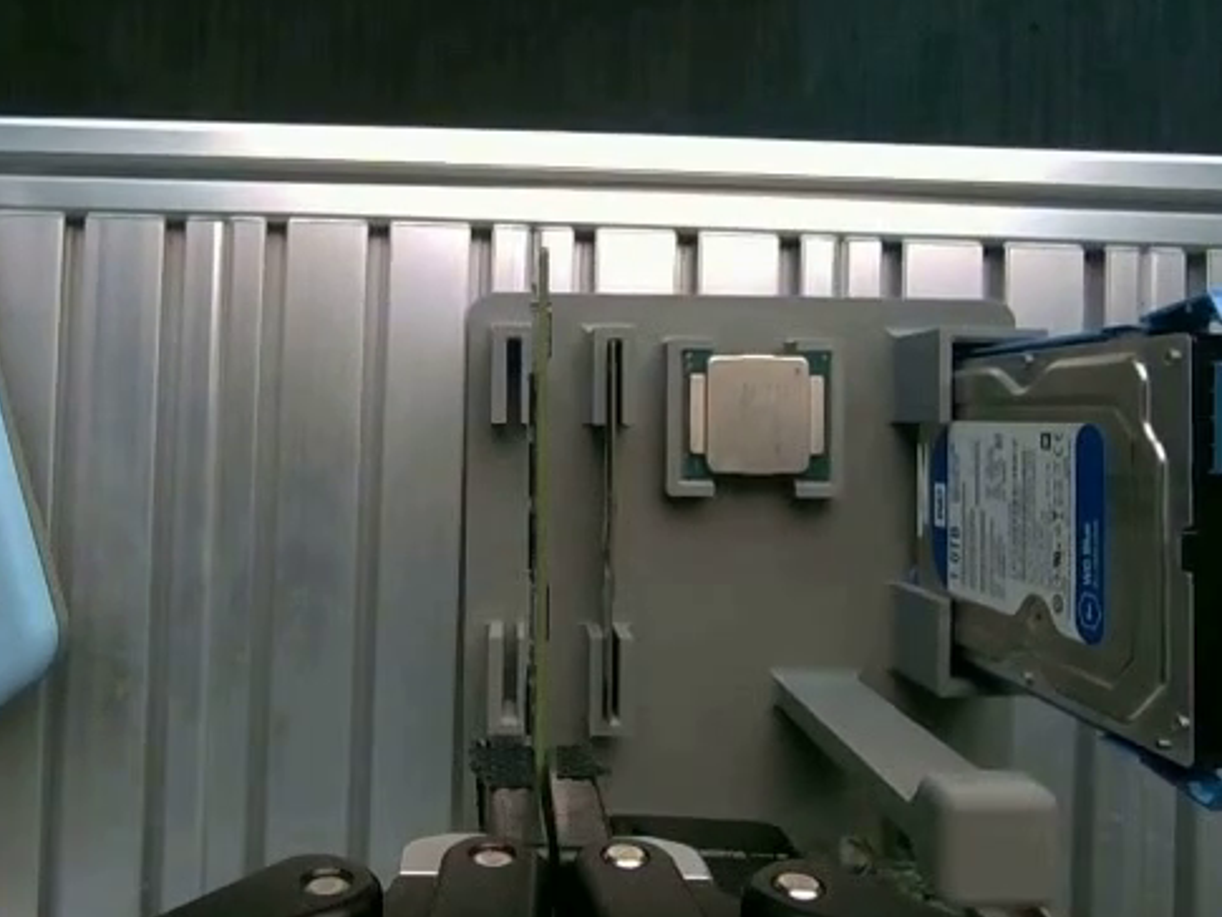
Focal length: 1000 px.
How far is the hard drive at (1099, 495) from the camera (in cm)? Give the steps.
True size ~ 10.2 cm
Opposite edges: (1099, 338), (1099, 726)
Size in pixels = 726 - 338 = 388 px
Depth = focal length * true size / size in pixels = 1000 * 10.2 / 388 = 26.3 cm
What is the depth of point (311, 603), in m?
0.380
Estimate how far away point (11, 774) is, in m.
0.379
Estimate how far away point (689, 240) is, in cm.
39.0
